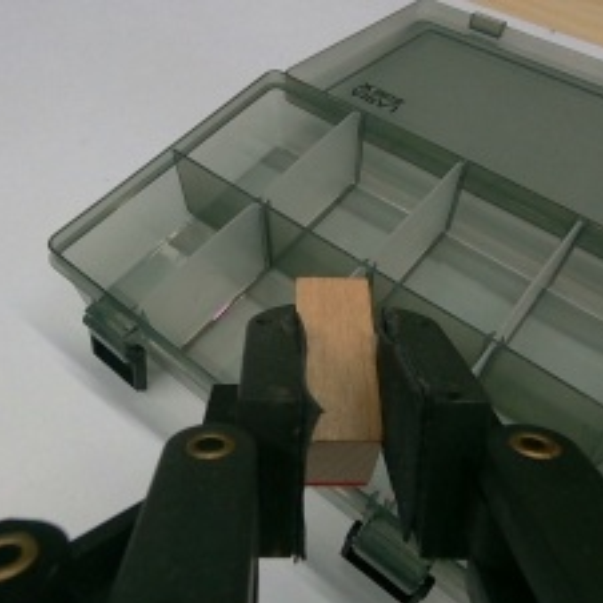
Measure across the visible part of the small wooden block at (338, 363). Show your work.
True span ≈ 3.4 cm
Edge pixels: (333, 279), (346, 484)
Span in the image = √((346 - 333)² + (484 - 279)²) = 205 px
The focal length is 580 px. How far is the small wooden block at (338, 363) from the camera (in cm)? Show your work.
Distance = focal length · true span / span in the image = 580 · 3.4 / 205 = 9.6 cm
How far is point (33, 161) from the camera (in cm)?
29.2
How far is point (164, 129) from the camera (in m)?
0.301
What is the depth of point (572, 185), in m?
0.265
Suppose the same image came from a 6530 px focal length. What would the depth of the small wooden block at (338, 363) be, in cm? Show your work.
Distance = focal length · true span / span in the image = 6530 · 3.4 / 205 = 108.3 cm
